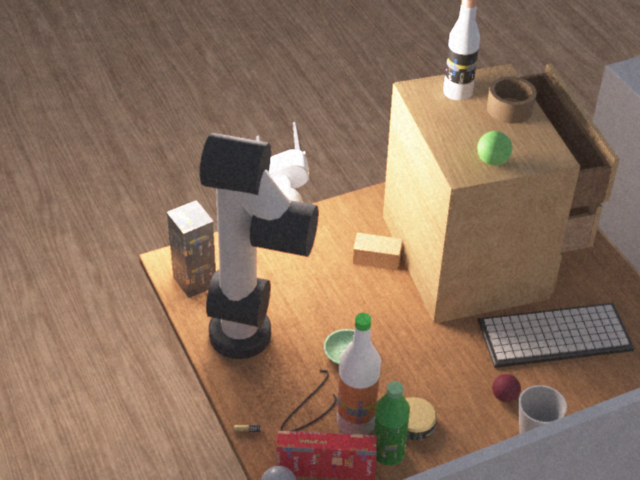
[INFO] the spot at [527, 130] distance to camera (feet): 7.8
[INFO] the cup at [540, 407]–the box at [192, 248] distance (feet): 2.5
[INFO] line length the spot at [486, 294] to the ball at [506, 388] (feet): 0.8
